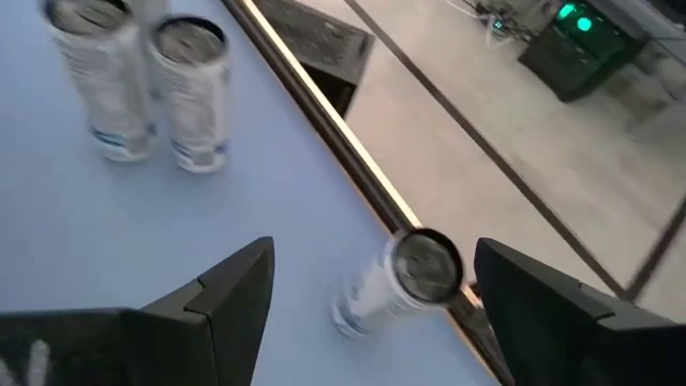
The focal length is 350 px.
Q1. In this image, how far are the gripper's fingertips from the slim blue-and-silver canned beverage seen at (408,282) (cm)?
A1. 12.5 centimetres.

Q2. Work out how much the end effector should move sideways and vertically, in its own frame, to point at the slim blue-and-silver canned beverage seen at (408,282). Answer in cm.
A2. 2.8 centimetres right and 7.7 centimetres down.

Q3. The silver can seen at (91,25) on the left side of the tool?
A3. Yes.

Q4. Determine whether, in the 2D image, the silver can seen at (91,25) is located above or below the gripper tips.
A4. Above.

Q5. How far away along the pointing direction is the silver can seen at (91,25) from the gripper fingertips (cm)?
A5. 17.6 centimetres.

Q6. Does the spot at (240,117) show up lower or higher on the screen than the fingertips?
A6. Higher.

